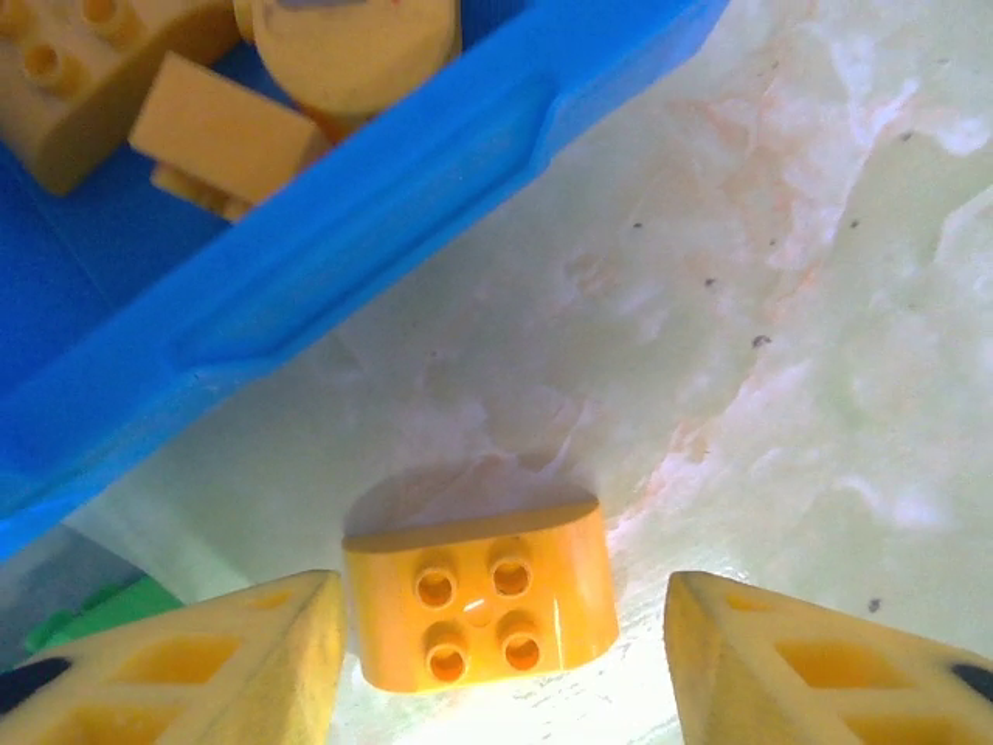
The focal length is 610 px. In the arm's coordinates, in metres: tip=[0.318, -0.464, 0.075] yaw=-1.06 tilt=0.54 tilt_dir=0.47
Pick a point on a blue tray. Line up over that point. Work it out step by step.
Blue tray: pixel (143, 309)
Going straight down, the gripper lands at: (499, 502)
Offset right in the image ≈ -0.056 m
Offset up in the image ≈ 0.039 m
Image right, in the arm's axes = (cos(yaw), sin(yaw)) = (cos(-1.06), sin(-1.06)) = (0.489, -0.872)
Image up, in the arm's axes = (-sin(yaw), cos(yaw)) = (0.872, 0.489)
Move = offset right · image right + offset up · image up = -0.056 · (0.489, -0.872) + 0.039 · (0.872, 0.489) = (0.007, 0.068) m
Target = tip + move = (0.318, -0.464) + (0.007, 0.068) = (0.325, -0.396) m
Distance to move = √(0.007² + 0.068²) = 0.068 m
Lined up to begin with (within 0.02 m)? 0.068 ≥ 0.02, so no
